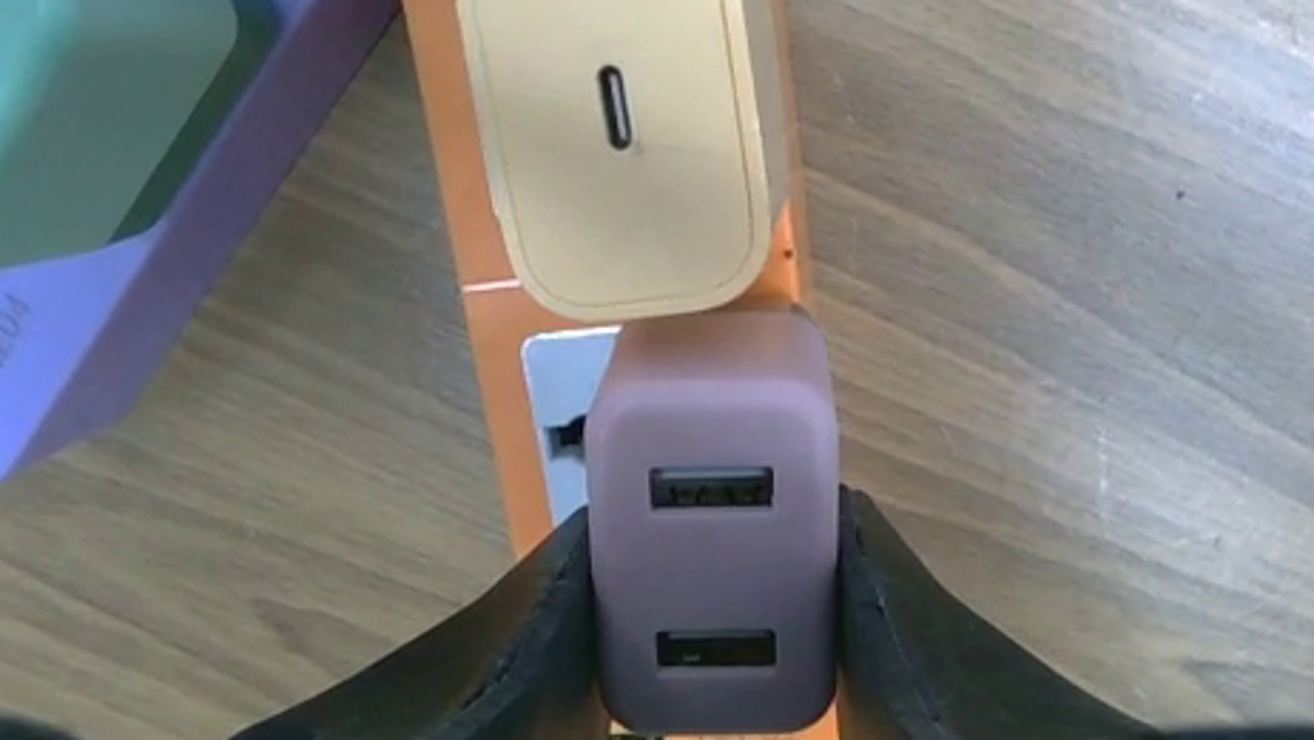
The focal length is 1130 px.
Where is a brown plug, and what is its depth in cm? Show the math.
Location: (712, 596)
Endpoints: (590, 519), (837, 519)
Apparent size = 837 − 590 = 247 px
Actual size ≈ 2.6 cm
Distance from the camera = focal length × actual size ÷ apparent size = 1130 × 2.6 ÷ 247 = 11.9 cm
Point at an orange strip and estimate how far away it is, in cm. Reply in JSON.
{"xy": [433, 55], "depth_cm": 15.4}
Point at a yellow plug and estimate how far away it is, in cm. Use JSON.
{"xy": [624, 98], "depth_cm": 11.7}
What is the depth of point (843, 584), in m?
0.123
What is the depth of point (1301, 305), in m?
0.188
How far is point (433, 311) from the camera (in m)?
0.198
